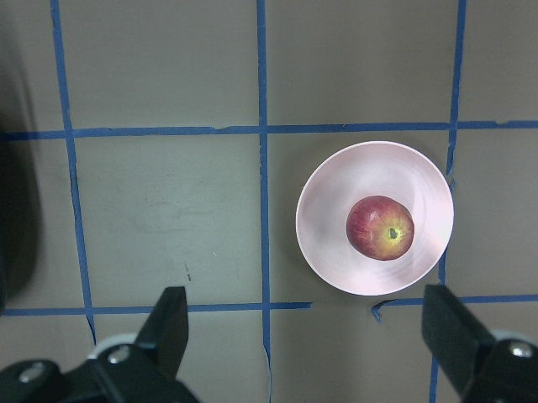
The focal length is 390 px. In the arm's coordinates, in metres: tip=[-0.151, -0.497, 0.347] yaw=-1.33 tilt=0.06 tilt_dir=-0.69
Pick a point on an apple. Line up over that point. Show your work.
Apple: pixel (380, 227)
Where the gripper would land: (278, 184)
Error right in the image ≈ 0.111 m
Error up in the image ≈ -0.040 m
Image right, in the arm's axes = (cos(yaw), sin(yaw)) = (cos(-1.33), sin(-1.33)) = (0.238, -0.971)
Image up, in the arm's axes = (-sin(yaw), cos(yaw)) = (0.971, 0.238)
Move = error right × image right + error up × image up = 0.111 × (0.238, -0.971) + (-0.040) × (0.971, 0.238) = (-0.012, -0.117) m
New position = tip + move = (-0.151, -0.497) + (-0.012, -0.117) = (-0.163, -0.614) m
Distance to move = √((-0.012)² + (-0.117)²) = 0.118 m
Lined up to begin with (within 0.02 m)? 0.118 ≥ 0.02, so no
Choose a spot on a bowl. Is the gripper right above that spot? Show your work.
Bowl: pixel (391, 170)
Where the gripper would land: (278, 184)
Error right in the image ≈ 0.141 m
Error up in the image ≈ 0.018 m
Image right, in the arm's axes = (cos(yaw), sin(yaw)) = (cos(-1.33), sin(-1.33)) = (0.238, -0.971)
Image up, in the arm's axes = (-sin(yaw), cos(yaw)) = (0.971, 0.238)
Move = error right × image right + error up × image up = 0.141 × (0.238, -0.971) + 0.018 × (0.971, 0.238) = (0.051, -0.133) m
New position = tip + move = (-0.151, -0.497) + (0.051, -0.133) = (-0.100, -0.630) m
Distance to move = √(0.051² + (-0.133)²) = 0.142 m
Lined up (within 0.02 m)? 0.142 ≥ 0.02, so no
